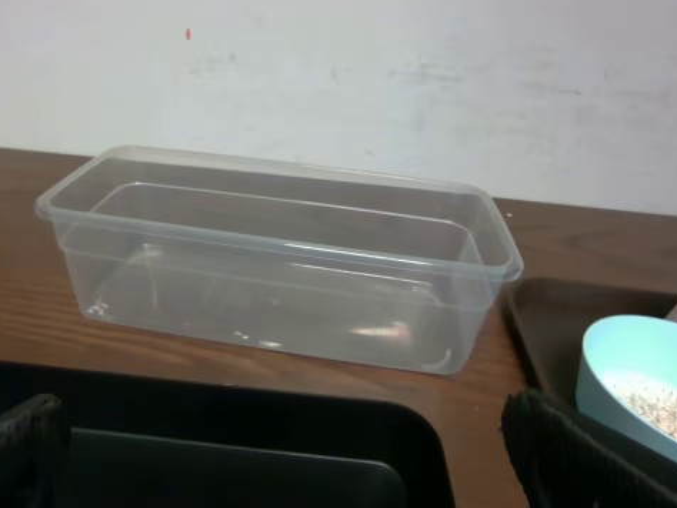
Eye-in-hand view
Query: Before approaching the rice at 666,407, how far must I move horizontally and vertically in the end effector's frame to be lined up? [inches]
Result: 9.6 to the right, then 5.8 down
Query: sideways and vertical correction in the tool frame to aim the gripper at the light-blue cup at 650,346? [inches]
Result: 9.8 to the right, then 4.9 down
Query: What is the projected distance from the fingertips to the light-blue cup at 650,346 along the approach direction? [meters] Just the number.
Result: 0.184
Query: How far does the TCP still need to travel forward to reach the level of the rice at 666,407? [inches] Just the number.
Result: 6.0
